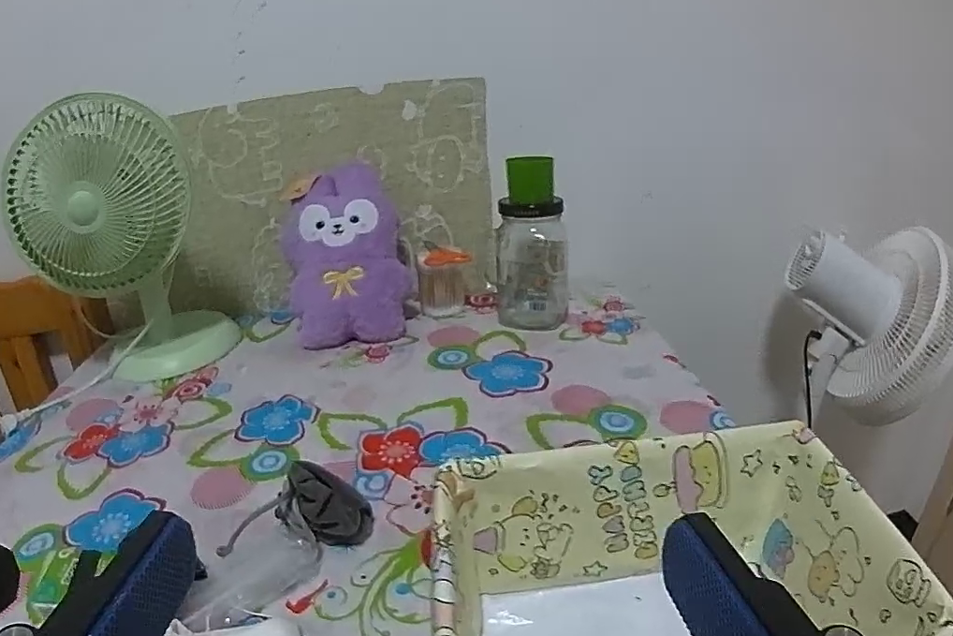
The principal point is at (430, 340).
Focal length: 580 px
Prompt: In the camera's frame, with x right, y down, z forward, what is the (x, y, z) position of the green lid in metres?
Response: (0.105, -0.188, 0.580)

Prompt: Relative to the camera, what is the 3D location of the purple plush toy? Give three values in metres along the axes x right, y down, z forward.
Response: (-0.084, -0.076, 0.624)

